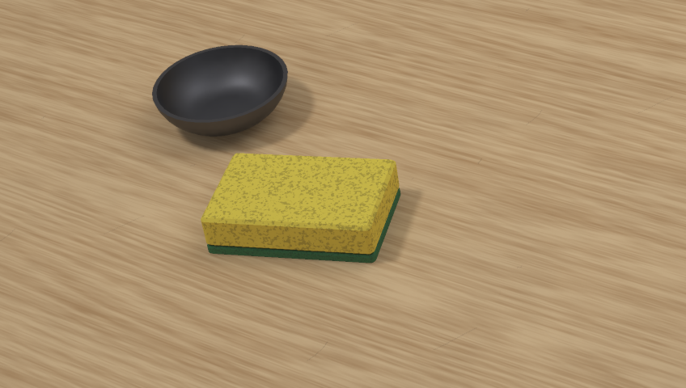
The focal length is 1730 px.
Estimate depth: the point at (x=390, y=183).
~102.9 centimeters
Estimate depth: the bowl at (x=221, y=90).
~116.9 centimeters
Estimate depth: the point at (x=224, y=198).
~103.2 centimeters
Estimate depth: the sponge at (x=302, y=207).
~101.4 centimeters
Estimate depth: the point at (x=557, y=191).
~103.5 centimeters
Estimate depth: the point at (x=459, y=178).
~106.0 centimeters
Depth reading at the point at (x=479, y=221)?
~102.3 centimeters
